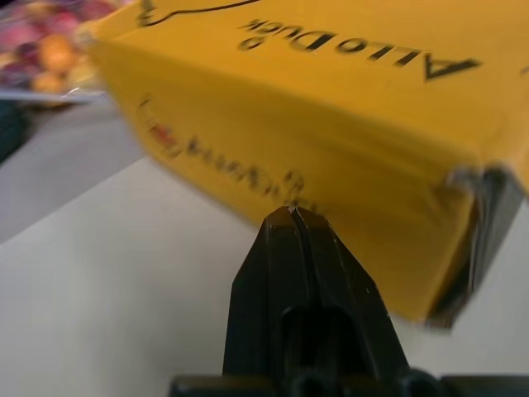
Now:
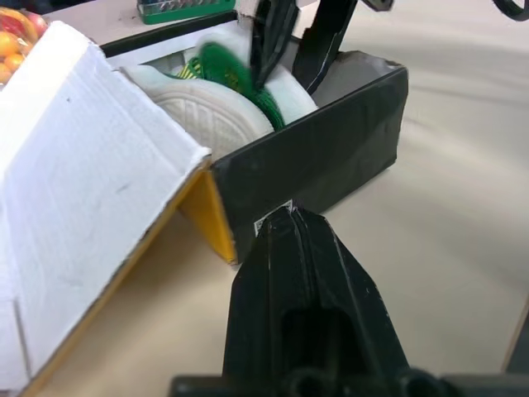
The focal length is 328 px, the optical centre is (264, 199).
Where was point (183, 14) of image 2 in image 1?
out of view
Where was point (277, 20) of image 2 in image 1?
out of view
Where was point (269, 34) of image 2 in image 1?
out of view
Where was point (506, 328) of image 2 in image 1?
out of view
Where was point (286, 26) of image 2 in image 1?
out of view
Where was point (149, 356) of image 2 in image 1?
out of view
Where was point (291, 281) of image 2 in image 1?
on the gripper
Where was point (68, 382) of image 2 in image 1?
out of view
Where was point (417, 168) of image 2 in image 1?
out of view
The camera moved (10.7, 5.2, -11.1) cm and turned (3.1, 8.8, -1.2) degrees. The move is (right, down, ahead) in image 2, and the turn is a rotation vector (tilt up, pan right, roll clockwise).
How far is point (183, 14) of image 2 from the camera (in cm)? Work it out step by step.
Same point in image 1: out of view, so can't triangulate
Depth ≈ 51.1 cm
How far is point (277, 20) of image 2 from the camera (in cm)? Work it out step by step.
Same point in image 1: out of view, so can't triangulate
Depth ≈ 17.4 cm
